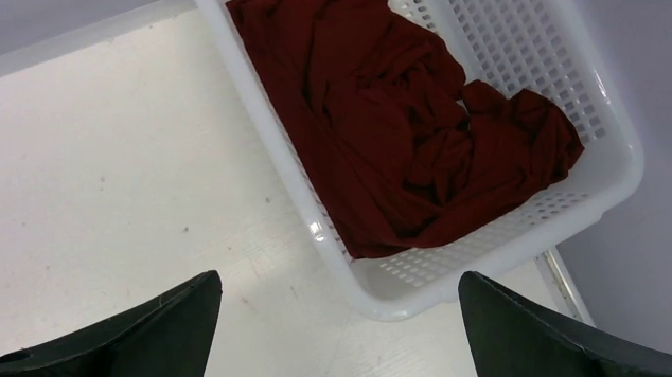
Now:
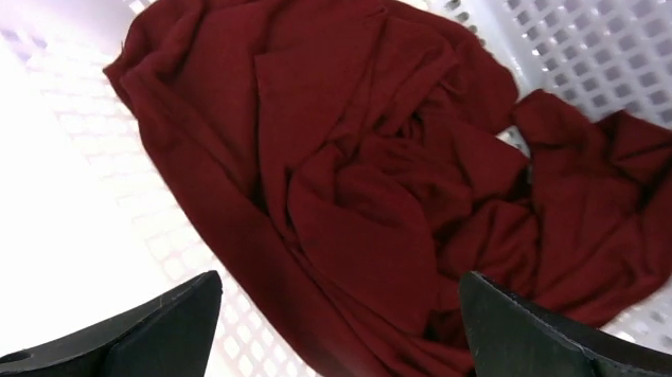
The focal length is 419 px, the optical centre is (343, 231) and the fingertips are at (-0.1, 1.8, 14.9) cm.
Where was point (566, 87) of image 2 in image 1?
[493, 79]
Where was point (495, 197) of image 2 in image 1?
[448, 127]
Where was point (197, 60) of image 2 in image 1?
[281, 13]
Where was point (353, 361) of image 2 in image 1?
[355, 197]
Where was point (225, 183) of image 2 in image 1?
[290, 81]
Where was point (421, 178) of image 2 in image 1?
[407, 102]
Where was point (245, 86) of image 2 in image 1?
[307, 34]
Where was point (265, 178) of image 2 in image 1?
[312, 85]
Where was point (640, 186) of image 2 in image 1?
[530, 134]
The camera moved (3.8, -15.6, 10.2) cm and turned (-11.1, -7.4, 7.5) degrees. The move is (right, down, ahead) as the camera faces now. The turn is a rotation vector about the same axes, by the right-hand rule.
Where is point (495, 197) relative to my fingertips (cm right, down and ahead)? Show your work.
In image 1: (448, 127)
Lens distortion: small
Corrected for the turn = (448, 127) rotated by (11.1, 7.4, -7.5) degrees = (496, 10)
Shift in y = 10 − 197 = -187 px
Pixels from centre = 10 − 231 = -221 px
Depth = (focal length × move down − pixels from centre × move ahead) ÷ shift = (419 × (-15.6) − (-221) × 10.2) ÷ (-187) = (-6536.4 − (-2254.2)) ÷ (-187) = -4282.2 ÷ (-187) = 22.9 cm
Right of the camera = (x − centre x) × depth ÷ focal length = (495 − 343) × 22.9 ÷ 419 = 8.3 cm
Down from the camera = (y − centre y) × depth ÷ focal length = (197 − 231) × 22.9 ÷ 419 = -1.9 cm
Offset = (right, down, depth) − fingertips = (8.3, -1.9, 22.9) − (-0.1, 1.8, 14.9) = (8.4, -3.7, 8.0) cm
Between the fingers? no
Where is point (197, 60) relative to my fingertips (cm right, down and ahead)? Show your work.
In image 1: (281, 13)
Lens distortion: small
Corrected for the turn = (281, 13) rotated by (11.1, 7.4, -7.5) degrees = (294, -90)
Shift in y = -90 − 60 = -150 px
Pixels from centre = -90 − 231 = -321 px
Depth = (focal length × move down − pixels from centre × move ahead) ÷ shift = (419 × (-15.6) − (-321) × 10.2) ÷ (-150) = (-6536.4 − (-3274.2)) ÷ (-150) = -3262.2 ÷ (-150) = 21.7 cm
Right of the camera = (x − centre x) × depth ÷ focal length = (197 − 343) × 21.7 ÷ 419 = -7.6 cm
Down from the camera = (y − centre y) × depth ÷ focal length = (60 − 231) × 21.7 ÷ 419 = -8.9 cm
Offset = (right, down, depth) − fingertips = (-7.6, -8.9, 21.7) − (-0.1, 1.8, 14.9) = (-7.5, -10.7, 6.8) cm
Between the fingers? no
